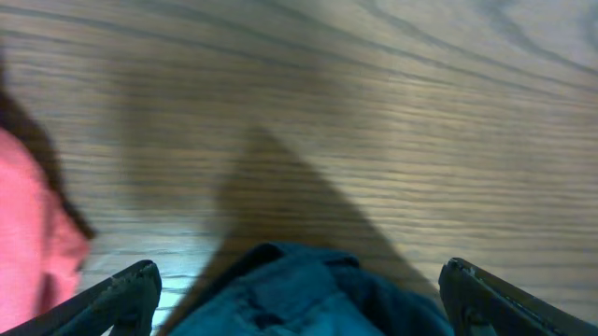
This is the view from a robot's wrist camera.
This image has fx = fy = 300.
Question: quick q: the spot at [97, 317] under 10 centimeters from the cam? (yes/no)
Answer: yes

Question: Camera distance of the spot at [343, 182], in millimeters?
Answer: approximately 186 millimeters

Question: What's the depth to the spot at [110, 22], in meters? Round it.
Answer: approximately 0.15 meters

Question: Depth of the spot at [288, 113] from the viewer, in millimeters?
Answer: approximately 178 millimeters

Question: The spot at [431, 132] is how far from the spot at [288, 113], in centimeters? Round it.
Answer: approximately 10 centimeters

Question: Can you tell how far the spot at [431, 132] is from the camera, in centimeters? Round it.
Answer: approximately 20 centimeters

